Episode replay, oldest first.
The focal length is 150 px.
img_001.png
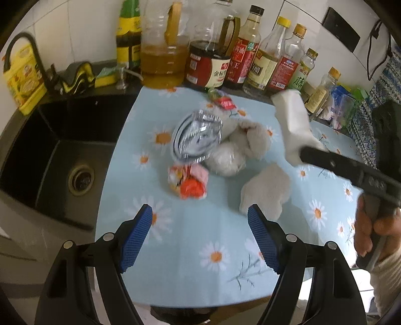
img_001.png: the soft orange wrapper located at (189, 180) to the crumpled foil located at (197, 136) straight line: 5.4 centimeters
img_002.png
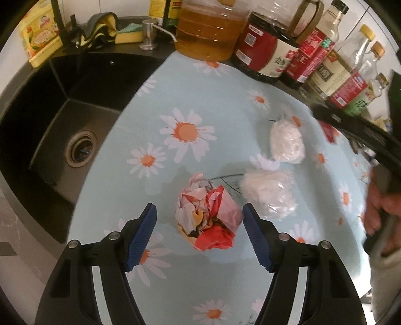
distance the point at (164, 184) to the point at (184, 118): 8.0 centimeters
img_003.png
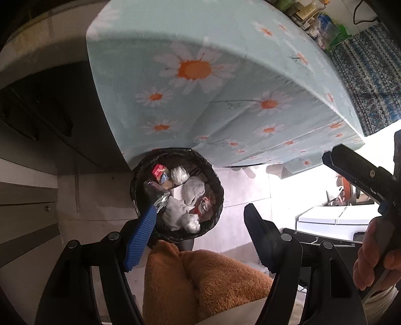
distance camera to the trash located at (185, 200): 44.8 centimeters
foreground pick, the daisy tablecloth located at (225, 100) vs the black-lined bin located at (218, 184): the daisy tablecloth
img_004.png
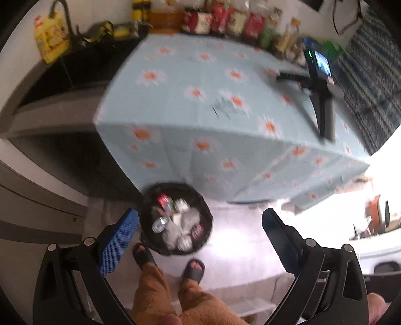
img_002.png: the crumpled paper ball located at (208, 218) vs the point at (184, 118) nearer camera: the crumpled paper ball located at (208, 218)
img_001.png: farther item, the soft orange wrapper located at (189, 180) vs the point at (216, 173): the point at (216, 173)
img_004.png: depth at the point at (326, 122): 23.9 centimeters
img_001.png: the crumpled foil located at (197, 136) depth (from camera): 17.2 centimeters
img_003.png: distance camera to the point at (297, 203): 135.2 centimeters
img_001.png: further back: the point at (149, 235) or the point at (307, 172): the point at (307, 172)
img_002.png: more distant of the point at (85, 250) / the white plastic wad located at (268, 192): the white plastic wad located at (268, 192)
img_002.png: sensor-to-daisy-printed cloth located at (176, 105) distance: 17.7 centimeters
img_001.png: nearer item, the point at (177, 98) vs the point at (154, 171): the point at (154, 171)
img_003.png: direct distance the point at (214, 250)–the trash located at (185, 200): 72.0 centimeters
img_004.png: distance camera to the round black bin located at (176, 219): 53.3 centimeters
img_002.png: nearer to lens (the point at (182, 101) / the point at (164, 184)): the point at (164, 184)
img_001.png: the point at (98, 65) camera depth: 31.4 centimeters
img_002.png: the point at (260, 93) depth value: 22.0 centimeters
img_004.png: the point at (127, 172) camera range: 37.1 centimeters
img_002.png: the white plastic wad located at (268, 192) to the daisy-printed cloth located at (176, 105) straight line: 14.3 centimeters
